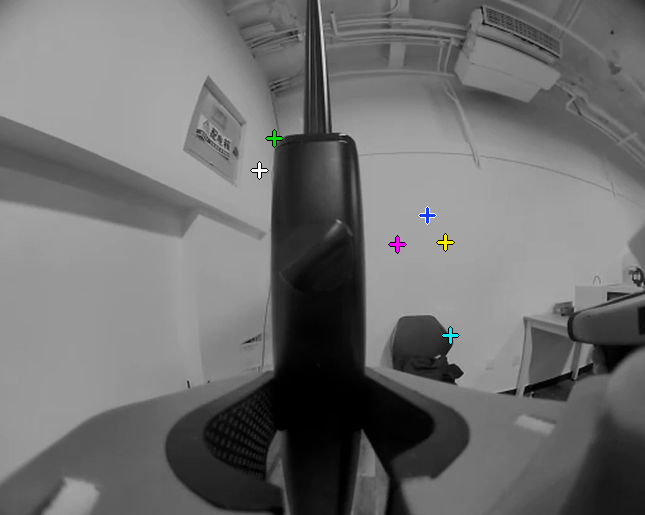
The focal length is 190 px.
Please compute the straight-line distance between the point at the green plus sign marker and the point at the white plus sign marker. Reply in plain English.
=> They're about 0.58 m apart.
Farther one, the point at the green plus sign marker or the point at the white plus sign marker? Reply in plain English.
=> I'd go with the point at the green plus sign marker.
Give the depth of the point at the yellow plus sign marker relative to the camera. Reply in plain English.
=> It's roughly 1.39 m from the lens.
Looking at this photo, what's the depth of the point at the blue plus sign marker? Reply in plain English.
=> Roughly 1.43 m.
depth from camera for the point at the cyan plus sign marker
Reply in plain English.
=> Looks like 1.29 m.
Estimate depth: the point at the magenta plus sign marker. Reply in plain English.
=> Close to 1.45 m.
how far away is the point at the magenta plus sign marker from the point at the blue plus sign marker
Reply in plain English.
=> Roughly 0.36 m in a straight line.
